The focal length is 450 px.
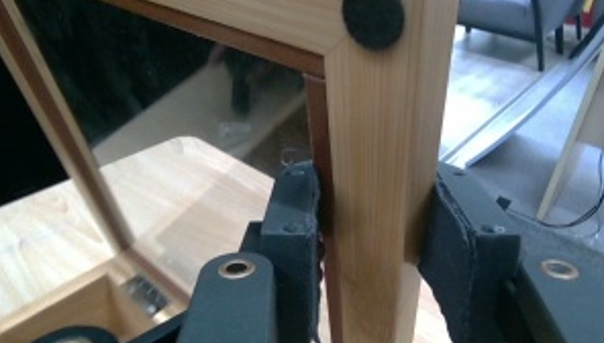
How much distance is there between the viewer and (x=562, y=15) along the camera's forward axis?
117.58 inches

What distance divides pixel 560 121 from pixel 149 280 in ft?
7.983

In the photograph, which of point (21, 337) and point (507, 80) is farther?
point (507, 80)

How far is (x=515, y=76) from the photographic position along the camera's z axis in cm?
284.8

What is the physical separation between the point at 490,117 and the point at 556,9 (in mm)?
1322

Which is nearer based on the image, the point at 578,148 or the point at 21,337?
the point at 21,337

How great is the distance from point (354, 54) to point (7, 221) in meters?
0.511

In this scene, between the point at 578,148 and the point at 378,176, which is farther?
the point at 578,148

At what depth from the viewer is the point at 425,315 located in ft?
1.226

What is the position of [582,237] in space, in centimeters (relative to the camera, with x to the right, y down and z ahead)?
(101.6, 24.0, 152.4)

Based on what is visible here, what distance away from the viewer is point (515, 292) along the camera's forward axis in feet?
0.229

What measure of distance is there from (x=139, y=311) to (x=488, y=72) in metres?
3.054

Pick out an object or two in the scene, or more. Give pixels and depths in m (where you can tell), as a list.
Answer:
- round black bumper (374,13): 0.066 m
- wooden rail (368,194)

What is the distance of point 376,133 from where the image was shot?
0.078 metres

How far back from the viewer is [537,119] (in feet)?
7.339

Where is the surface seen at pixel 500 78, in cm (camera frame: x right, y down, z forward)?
(131.1, -61.2, 281.8)

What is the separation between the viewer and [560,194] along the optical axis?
1655mm

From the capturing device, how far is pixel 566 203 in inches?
66.10
